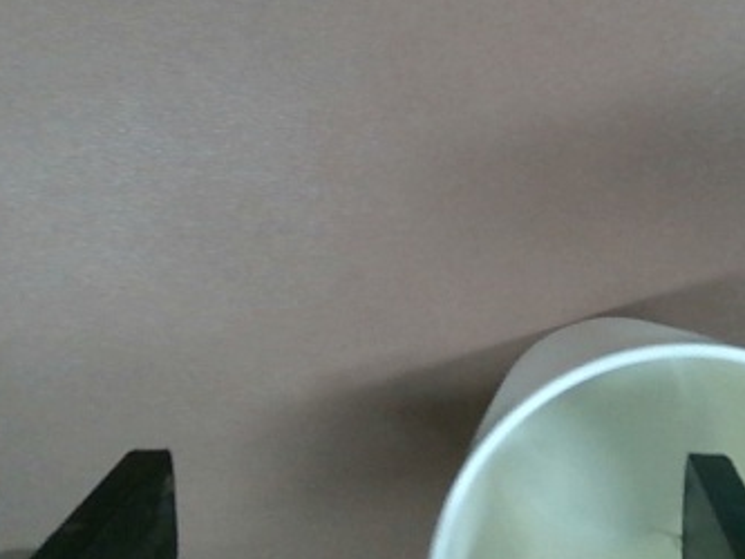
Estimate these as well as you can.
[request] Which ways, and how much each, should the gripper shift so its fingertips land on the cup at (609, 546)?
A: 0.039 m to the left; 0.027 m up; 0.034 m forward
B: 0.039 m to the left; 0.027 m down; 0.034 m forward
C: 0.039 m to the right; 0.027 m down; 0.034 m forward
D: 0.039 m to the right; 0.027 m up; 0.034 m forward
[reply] C
